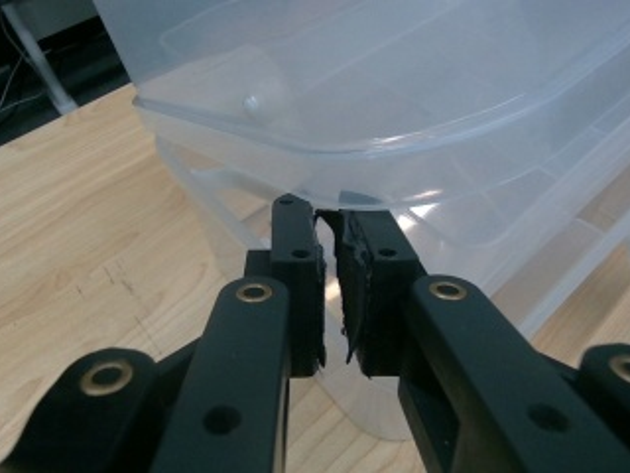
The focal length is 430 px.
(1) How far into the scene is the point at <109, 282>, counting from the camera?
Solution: About 28 cm.
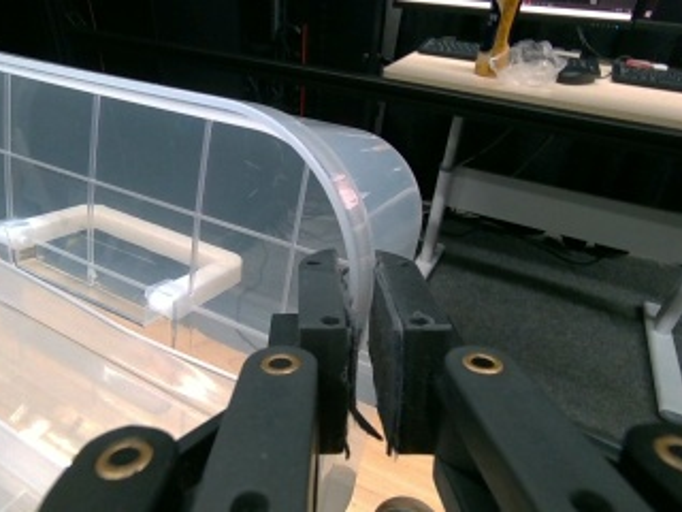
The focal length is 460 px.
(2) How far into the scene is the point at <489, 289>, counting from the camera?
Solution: About 161 cm.
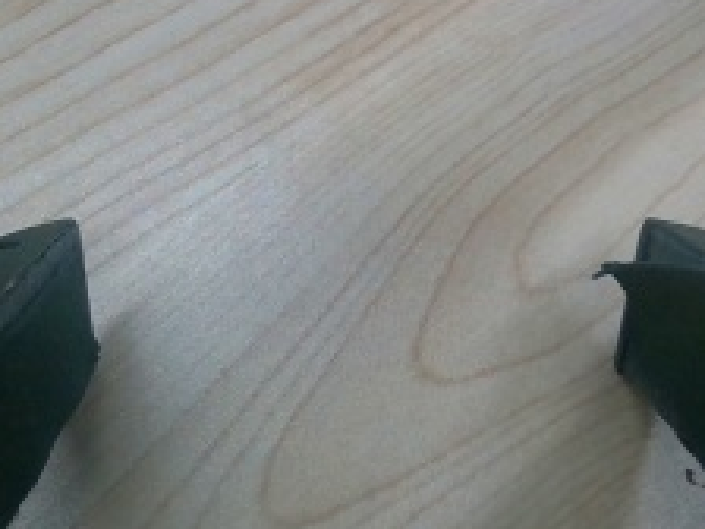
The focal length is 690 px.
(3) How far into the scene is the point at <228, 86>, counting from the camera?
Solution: About 13 cm.
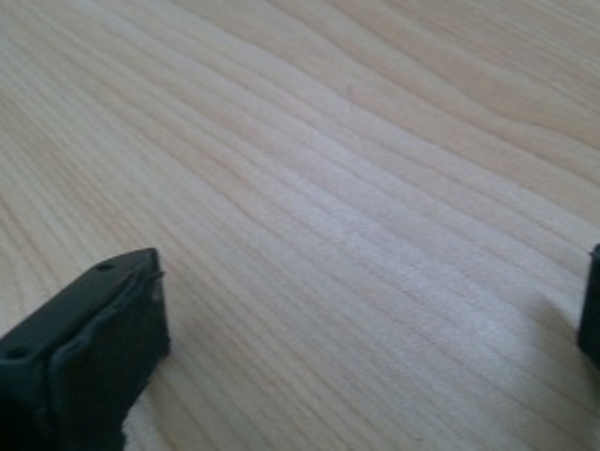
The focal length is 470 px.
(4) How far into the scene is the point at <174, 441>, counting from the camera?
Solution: About 9 cm.
